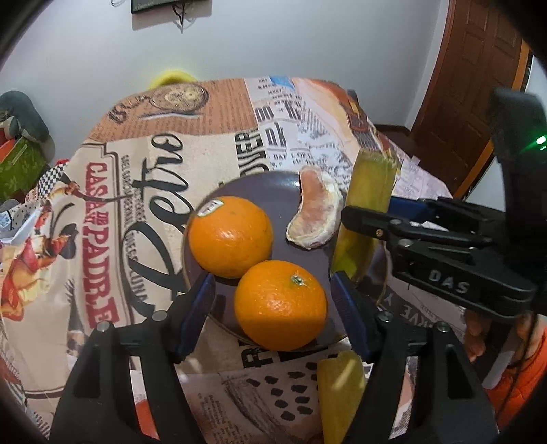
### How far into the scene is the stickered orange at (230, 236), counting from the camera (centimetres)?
14.3cm.

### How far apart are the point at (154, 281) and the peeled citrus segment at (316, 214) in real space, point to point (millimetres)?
166mm.

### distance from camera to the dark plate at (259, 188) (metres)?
0.235m.

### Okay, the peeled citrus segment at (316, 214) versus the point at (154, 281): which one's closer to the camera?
The point at (154, 281).

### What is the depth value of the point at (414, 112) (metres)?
1.562m.

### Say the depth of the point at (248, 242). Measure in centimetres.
14.7cm.

